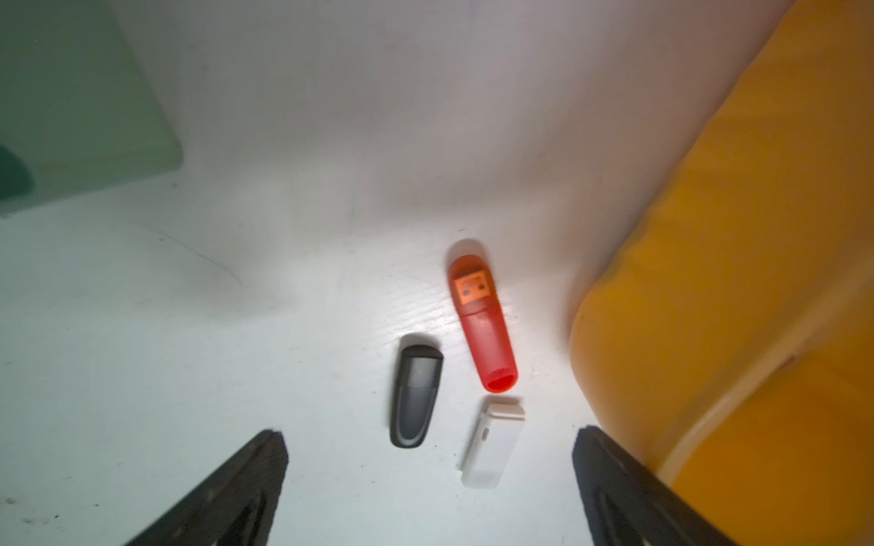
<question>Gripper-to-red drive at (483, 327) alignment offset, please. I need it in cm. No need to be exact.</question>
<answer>right 2 cm / up 1 cm</answer>
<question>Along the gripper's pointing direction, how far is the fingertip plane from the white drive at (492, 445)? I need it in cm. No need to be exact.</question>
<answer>4 cm</answer>
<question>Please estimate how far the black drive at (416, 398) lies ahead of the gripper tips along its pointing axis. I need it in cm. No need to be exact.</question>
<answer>3 cm</answer>
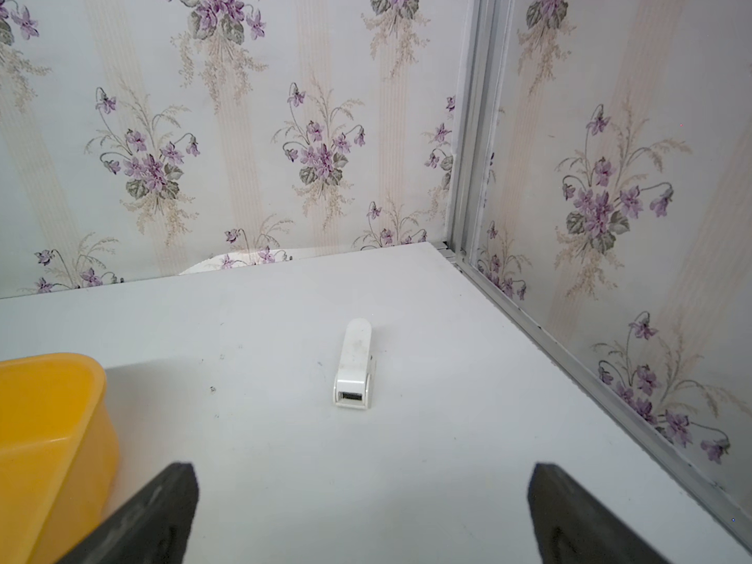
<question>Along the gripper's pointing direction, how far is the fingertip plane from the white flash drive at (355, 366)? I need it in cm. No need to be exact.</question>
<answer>15 cm</answer>
